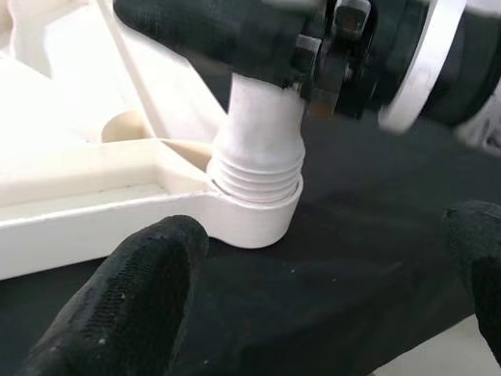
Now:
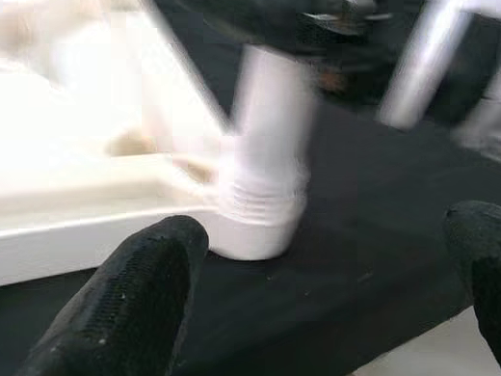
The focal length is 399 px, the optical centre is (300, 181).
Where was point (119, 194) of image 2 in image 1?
[115, 181]
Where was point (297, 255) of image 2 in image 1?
[299, 239]
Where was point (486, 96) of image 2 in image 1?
moved
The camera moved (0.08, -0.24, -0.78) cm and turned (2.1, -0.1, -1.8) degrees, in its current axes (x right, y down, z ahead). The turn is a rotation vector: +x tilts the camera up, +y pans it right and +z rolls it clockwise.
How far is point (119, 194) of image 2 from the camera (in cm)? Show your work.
Same point in image 1: (115, 181)
Lens distortion: small
Without the rotation = (115, 181) rotated by (-2.1, 0.1, 1.8) degrees = (116, 190)
Disparity in y = 190 - 194 = -4 px, too small to triangulate
Estimated depth ≈ 24.9 cm
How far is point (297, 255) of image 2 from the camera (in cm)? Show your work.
Same point in image 1: (299, 239)
Lens distortion: small
Without the rotation = (299, 239) rotated by (-2.1, 0.1, 1.8) degrees = (298, 254)
Disparity in x = 298 - 297 = 1 px, too small to triangulate
Estimated depth ≈ 28.3 cm
